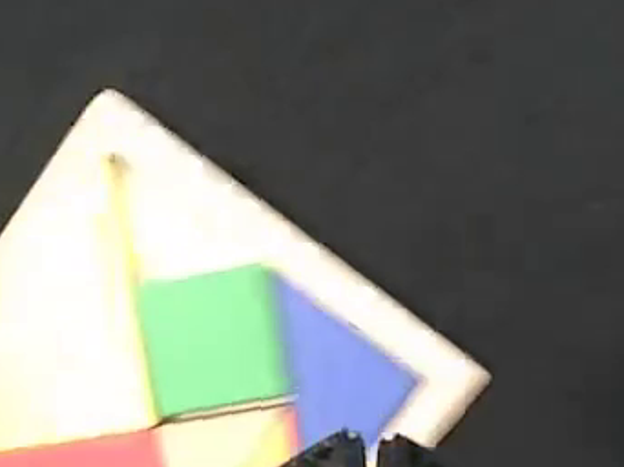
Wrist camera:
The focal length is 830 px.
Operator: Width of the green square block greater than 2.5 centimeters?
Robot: yes
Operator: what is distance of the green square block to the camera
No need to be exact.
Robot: approx. 22 centimeters
